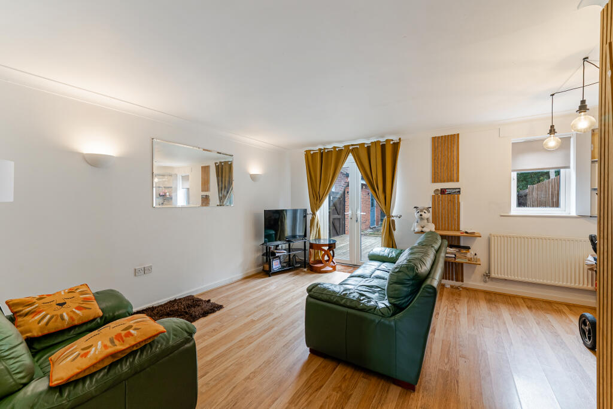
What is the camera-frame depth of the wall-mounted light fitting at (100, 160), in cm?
239.0
